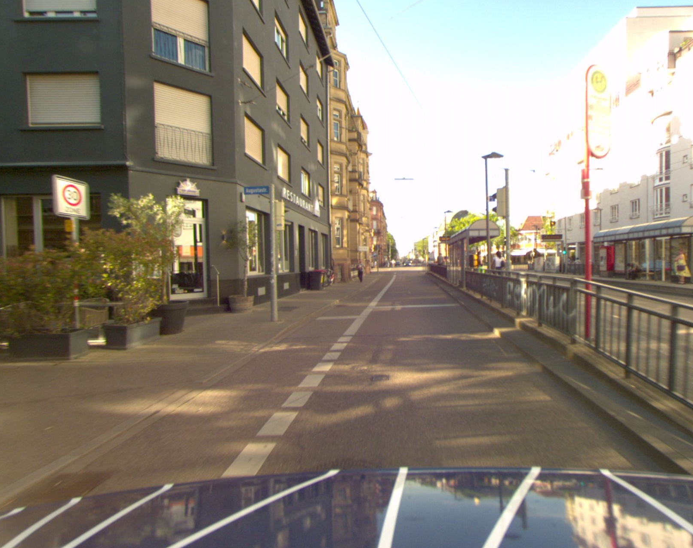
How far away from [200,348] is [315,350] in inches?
94.9

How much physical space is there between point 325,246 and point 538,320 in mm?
21367

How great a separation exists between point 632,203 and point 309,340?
34969mm

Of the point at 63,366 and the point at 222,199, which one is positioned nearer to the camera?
the point at 63,366

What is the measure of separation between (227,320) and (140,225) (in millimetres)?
3678

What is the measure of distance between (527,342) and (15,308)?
8.30m

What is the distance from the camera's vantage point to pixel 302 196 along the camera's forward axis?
67.8ft

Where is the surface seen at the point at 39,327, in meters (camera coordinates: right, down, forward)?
(-4.67, 0.83, 6.91)

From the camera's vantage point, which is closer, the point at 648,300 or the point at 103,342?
the point at 103,342

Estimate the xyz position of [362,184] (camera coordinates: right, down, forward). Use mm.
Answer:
(1910, -8963, 39294)

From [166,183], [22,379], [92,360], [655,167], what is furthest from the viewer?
[655,167]

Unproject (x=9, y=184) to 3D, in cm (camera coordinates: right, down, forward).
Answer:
(-839, -228, 1137)

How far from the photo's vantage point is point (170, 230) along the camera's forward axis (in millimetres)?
9330

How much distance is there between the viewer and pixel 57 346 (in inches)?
271

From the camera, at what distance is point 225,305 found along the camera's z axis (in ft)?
40.5

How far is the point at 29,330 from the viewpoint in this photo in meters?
7.17

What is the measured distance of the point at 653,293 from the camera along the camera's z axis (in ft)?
49.0

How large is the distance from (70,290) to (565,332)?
326 inches

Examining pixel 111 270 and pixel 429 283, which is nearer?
pixel 111 270

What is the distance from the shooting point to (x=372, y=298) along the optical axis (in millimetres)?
17770

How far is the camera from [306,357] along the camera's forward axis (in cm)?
738

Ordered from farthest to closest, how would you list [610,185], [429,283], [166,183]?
[610,185]
[429,283]
[166,183]

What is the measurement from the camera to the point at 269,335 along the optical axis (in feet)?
31.2
